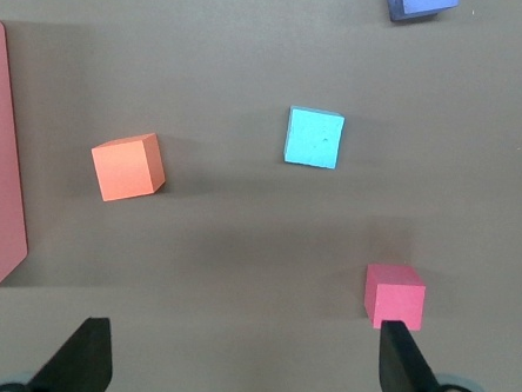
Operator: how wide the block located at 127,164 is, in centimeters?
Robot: 7.5cm
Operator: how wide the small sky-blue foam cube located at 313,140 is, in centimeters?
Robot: 5.9cm
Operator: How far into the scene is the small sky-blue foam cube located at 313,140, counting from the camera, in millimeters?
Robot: 509mm
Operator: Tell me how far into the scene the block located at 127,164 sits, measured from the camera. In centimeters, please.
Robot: 50.9cm
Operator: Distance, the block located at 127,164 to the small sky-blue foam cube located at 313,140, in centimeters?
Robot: 20.9cm
